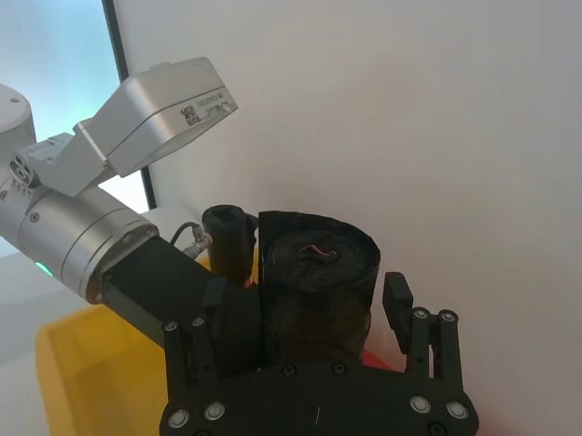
Query: Estimate the camera's range to point (1,168). In cm, please.
Result: 20.0 centimetres
Query: In this image, is point (85,325) over 20 centimetres away from the camera? (Y/N)
Result: Y
Query: How much is the distance from point (78,132) to point (1,168) (cm)?
Result: 9.6 centimetres
Query: Is point (78,132) or point (309,80) the nearer one?
Result: point (78,132)
